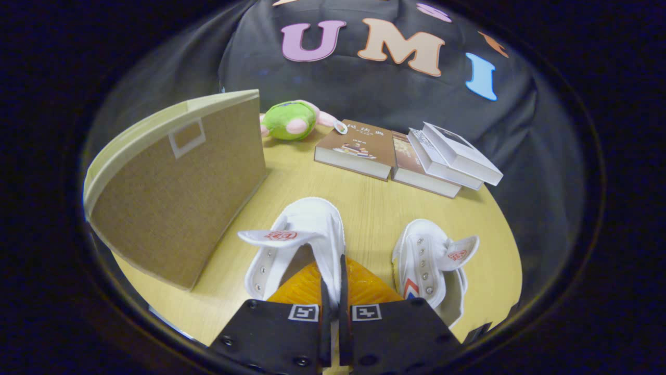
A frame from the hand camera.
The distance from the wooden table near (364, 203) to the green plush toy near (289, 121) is 0.26m.
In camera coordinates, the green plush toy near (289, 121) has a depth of 0.33m.
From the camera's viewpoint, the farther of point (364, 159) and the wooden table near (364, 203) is point (364, 159).
